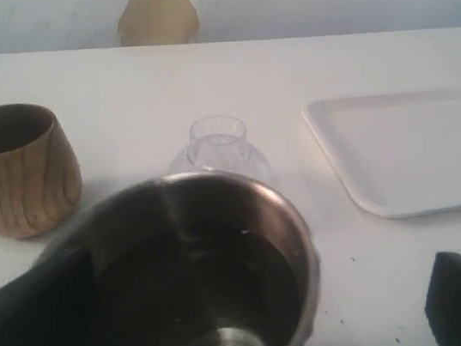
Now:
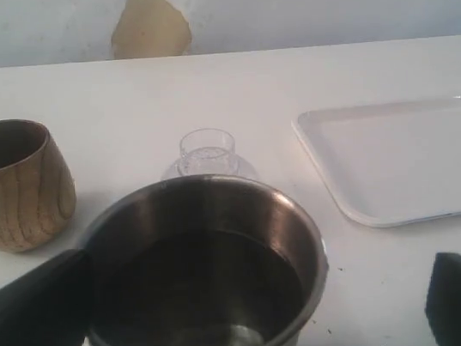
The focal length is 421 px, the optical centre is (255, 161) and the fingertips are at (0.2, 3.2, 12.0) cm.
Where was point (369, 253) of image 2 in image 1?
[380, 244]
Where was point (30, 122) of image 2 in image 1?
[36, 106]
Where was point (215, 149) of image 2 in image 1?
[226, 137]
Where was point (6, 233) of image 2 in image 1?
[10, 219]
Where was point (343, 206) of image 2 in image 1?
[355, 195]
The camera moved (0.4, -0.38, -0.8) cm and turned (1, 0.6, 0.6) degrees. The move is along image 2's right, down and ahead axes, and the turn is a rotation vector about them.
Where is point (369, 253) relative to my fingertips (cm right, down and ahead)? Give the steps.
Same point in image 1: (380, 244)
Lens distortion: small
Corrected for the turn = (380, 244) rotated by (-1, -0.6, -0.6) degrees = (377, 250)
Shift in x = 377 - 369 = 8 px, too small to triangulate
Estimated depth ≈ 31.0 cm
Right of the camera = (x - centre x) × depth / focal length = (369 - 255) × 31.0 / 421 = 8.4 cm
Down from the camera = (y - centre y) × depth / focal length = (253 - 161) × 31.0 / 421 = 6.8 cm
From the fingertips = (right, down, depth) - fingertips = (8.4, 6.8, 31.0) - (0.2, 3.2, 12.0) = (8.2, 3.6, 19.0) cm
Between the fingers? no
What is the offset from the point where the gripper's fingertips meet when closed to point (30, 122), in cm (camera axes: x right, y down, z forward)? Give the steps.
Same point in image 1: (36, 106)
Lens distortion: small
Corrected for the turn = (36, 106) rotated by (-1, -0.6, -0.6) degrees = (30, 115)
Shift in y = 115 - 122 = -7 px, too small to triangulate
Estimated depth ≈ 31.1 cm
Right of the camera ≈ -16.4 cm
Down from the camera ≈ -2.9 cm
From the fingertips = (right, down, depth) - fingertips = (-16.4, -2.9, 31.1) - (0.2, 3.2, 12.0) = (-16.6, -6.1, 19.1) cm
Between the fingers? no
